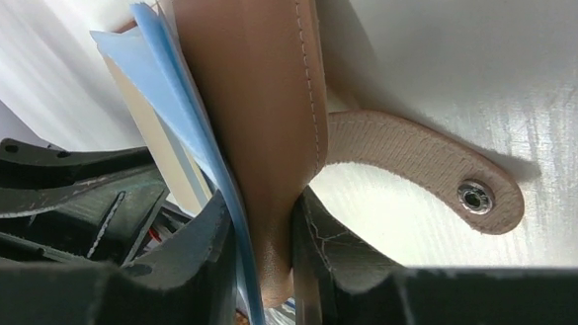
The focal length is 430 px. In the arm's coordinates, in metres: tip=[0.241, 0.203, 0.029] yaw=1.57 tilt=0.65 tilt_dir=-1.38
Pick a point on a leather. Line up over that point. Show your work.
Leather: pixel (244, 9)
Where the gripper would land: (305, 139)
Offset right in the picture ≈ -0.009 m
Offset up in the picture ≈ 0.070 m
Picture right, in the arm's axes = (cos(yaw), sin(yaw)) = (cos(1.57), sin(1.57)) = (0.001, 1.000)
Picture up, in the arm's axes = (-sin(yaw), cos(yaw)) = (-1.000, 0.001)
Move = offset right × picture right + offset up × picture up = -0.009 × (0.001, 1.000) + 0.070 × (-1.000, 0.001) = (-0.070, -0.009) m
New position = tip + move = (0.241, 0.203) + (-0.070, -0.009) = (0.171, 0.194) m
Distance to move = √((-0.070)² + (-0.009)²) = 0.071 m
Already lined up (within 0.02 m)? 0.071 ≥ 0.02, so no
